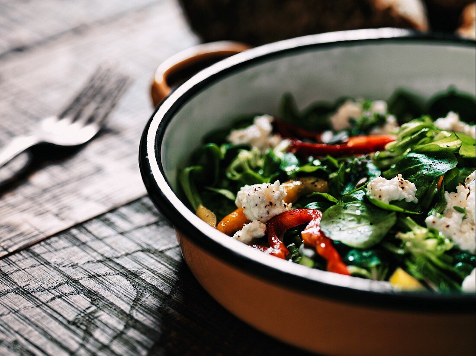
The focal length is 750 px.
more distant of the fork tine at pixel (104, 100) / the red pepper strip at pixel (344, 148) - The fork tine.
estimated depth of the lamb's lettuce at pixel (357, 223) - 32 cm.
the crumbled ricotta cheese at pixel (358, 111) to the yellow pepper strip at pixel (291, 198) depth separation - 6 cm.
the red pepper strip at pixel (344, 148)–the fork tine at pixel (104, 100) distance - 17 cm.
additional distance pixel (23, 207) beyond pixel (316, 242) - 8 cm.
